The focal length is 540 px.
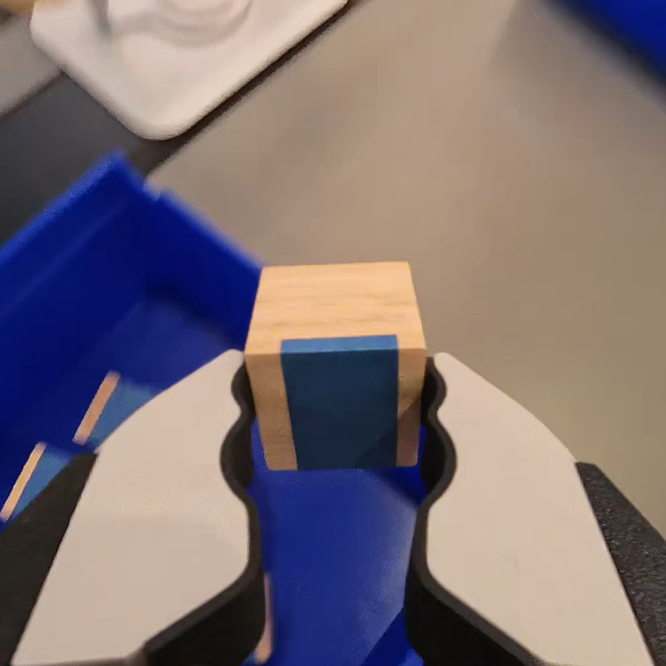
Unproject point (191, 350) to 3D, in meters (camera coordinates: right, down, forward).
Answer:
(-0.094, 0.016, 0.363)

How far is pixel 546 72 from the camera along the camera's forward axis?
454 millimetres

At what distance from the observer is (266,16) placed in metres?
0.465

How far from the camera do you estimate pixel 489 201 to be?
410 mm

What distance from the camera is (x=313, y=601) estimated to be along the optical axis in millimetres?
304

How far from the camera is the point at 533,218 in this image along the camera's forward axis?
0.406m

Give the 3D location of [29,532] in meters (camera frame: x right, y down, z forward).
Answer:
(-0.043, 0.029, 0.075)

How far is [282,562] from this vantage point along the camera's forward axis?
313 mm

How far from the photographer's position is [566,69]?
1.495 ft

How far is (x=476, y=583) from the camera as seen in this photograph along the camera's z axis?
0.068 m

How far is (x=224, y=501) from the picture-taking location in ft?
0.266
